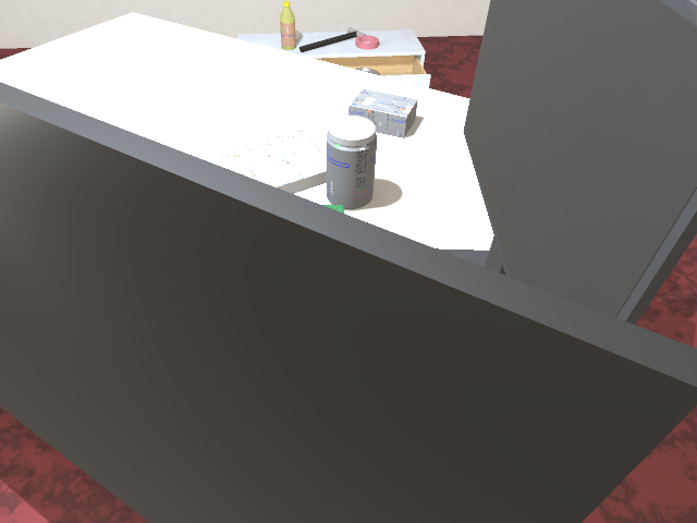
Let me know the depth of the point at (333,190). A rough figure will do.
The point at (333,190) sits about 858 millimetres away.
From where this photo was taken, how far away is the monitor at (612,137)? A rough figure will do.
The depth is 360 millimetres.
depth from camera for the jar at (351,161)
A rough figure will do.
Depth: 806 millimetres.
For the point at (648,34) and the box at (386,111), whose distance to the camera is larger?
I'd go with the box at (386,111).
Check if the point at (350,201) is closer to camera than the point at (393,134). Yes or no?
Yes
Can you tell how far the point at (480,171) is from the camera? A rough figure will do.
Roughly 709 millimetres.
